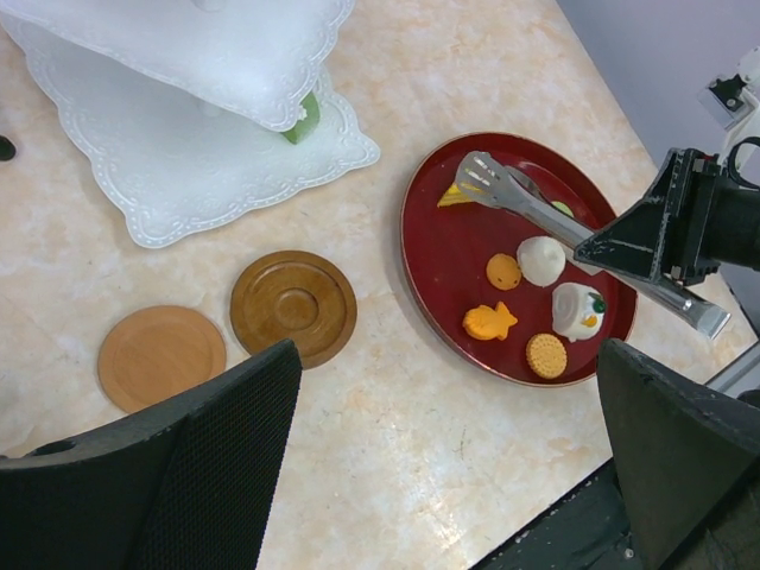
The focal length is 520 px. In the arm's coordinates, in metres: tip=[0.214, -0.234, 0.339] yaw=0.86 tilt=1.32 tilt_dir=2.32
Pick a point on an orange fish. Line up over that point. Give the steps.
Orange fish: at (489, 321)
Spot straight below the gripper: (286, 459)
Error right in the picture ≈ 0.177 m
Error up in the picture ≈ 0.141 m
Picture right, in the arm's axes = (cos(yaw), sin(yaw)) = (cos(0.86), sin(0.86)) = (0.652, 0.758)
Picture up, in the arm's axes = (-sin(yaw), cos(yaw)) = (-0.758, 0.652)
Move = error right × picture right + error up × picture up = 0.177 × (0.652, 0.758) + 0.141 × (-0.758, 0.652) = (0.009, 0.226) m
Target = tip + move = (0.214, -0.234) + (0.009, 0.226) = (0.223, -0.008) m
Distance to move = √(0.009² + 0.226²) = 0.226 m
Already lined up (within 0.02 m)? 0.226 ≥ 0.02, so no
